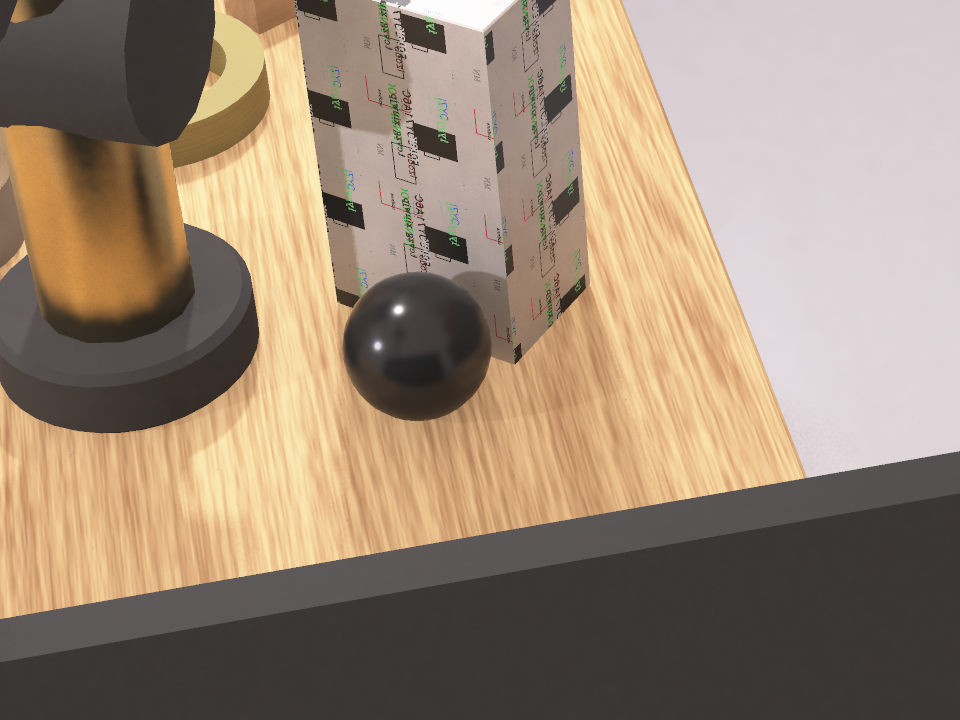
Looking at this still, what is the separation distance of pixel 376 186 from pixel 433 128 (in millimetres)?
56

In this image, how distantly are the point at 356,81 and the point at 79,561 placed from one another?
0.242 metres

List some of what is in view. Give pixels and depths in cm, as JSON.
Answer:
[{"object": "ball", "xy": [416, 346], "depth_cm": 125.3}]

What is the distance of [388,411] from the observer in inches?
50.24

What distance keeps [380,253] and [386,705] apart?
0.395 metres

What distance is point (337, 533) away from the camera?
124.6cm

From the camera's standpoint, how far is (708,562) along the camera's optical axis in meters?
0.953

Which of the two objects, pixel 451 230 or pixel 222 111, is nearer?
pixel 451 230

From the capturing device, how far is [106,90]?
118.9 centimetres

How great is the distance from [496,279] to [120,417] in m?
0.181

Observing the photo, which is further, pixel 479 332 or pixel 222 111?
pixel 222 111

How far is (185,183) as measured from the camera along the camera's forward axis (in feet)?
4.767

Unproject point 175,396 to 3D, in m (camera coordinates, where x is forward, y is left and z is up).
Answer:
(1.299, 0.137, -0.016)

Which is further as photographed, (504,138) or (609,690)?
(504,138)

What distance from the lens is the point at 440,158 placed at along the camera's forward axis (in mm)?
1267

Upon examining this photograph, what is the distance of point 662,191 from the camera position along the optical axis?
1.416m

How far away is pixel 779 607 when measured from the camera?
972mm

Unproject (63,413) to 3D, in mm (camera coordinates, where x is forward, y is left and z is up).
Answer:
(1302, 188, -24)
